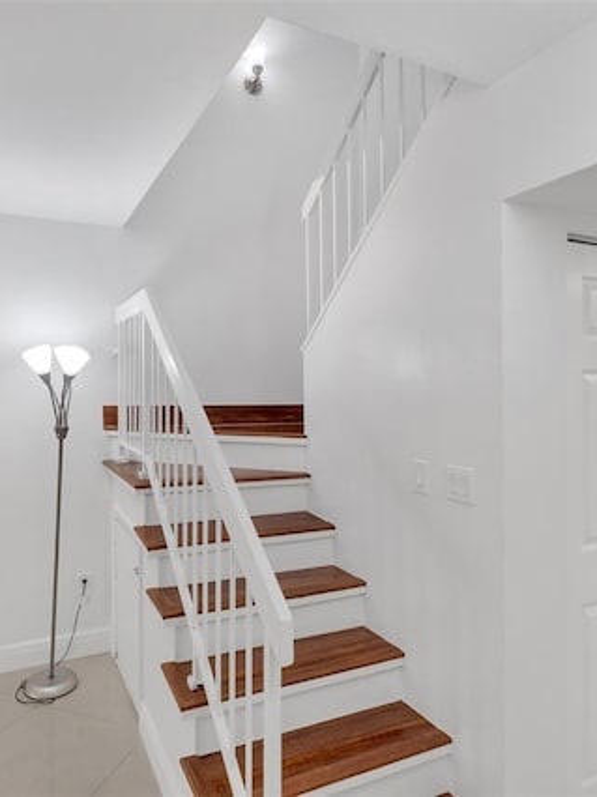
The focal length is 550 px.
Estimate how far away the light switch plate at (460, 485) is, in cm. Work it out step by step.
Endpoints: (460, 465), (460, 503)
Actual size ≈ 12.6 cm
Size in pixels = 503 - 465 = 38 px
Distance from the camera = focal length * actual size / size in pixels = 550 * 12.6 / 38 = 182.4 cm
